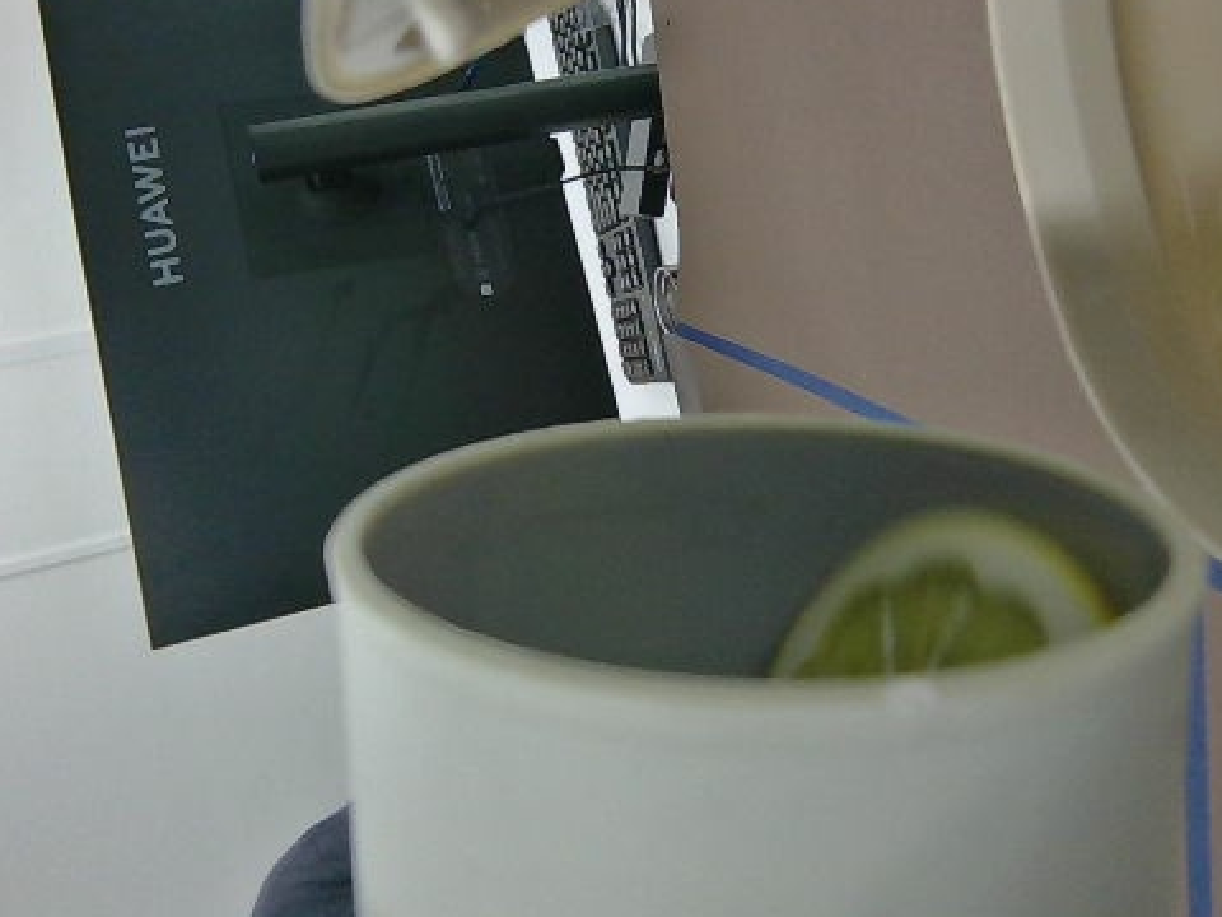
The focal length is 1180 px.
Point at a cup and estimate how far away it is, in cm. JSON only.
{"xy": [581, 762], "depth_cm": 8.6}
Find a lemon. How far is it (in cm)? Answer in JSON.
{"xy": [955, 587], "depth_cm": 13.3}
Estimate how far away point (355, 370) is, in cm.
76.1
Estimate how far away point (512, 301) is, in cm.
80.5
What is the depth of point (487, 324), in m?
0.795
